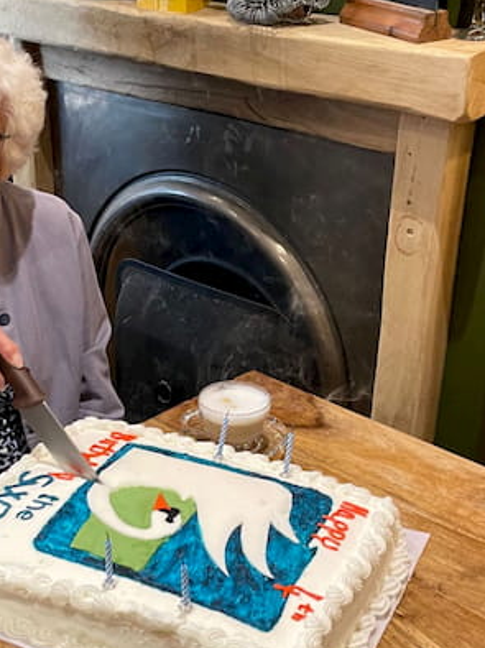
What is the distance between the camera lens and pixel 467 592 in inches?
41.4

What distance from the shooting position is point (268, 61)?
1.72 m

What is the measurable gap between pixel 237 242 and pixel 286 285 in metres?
0.16

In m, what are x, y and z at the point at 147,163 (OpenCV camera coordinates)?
(-0.21, -0.35, 2.13)

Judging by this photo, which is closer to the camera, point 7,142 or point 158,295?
point 7,142

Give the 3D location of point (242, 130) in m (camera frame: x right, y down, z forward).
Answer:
(0.00, -0.37, 1.92)

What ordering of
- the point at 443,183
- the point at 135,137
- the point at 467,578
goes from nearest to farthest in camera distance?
the point at 467,578, the point at 443,183, the point at 135,137

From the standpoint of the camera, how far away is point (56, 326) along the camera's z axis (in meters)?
1.50

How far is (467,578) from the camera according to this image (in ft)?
3.54

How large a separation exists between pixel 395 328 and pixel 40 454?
2.61 ft

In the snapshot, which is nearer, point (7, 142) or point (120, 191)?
point (7, 142)

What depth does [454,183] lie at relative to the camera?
1.63 metres

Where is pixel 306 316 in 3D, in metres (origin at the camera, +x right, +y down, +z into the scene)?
(0.12, -0.01, 1.89)

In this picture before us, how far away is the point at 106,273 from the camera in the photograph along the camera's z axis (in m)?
2.32

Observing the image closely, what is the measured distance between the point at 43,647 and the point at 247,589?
0.71ft

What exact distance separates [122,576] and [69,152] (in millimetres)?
1554

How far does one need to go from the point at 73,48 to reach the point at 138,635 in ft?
5.00

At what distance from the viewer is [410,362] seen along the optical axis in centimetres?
174

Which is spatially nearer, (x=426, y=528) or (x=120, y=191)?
(x=426, y=528)

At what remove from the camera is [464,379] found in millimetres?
1774

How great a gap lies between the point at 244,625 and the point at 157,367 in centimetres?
140

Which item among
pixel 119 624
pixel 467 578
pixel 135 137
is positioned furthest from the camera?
pixel 135 137

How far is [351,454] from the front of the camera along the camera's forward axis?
4.32 ft
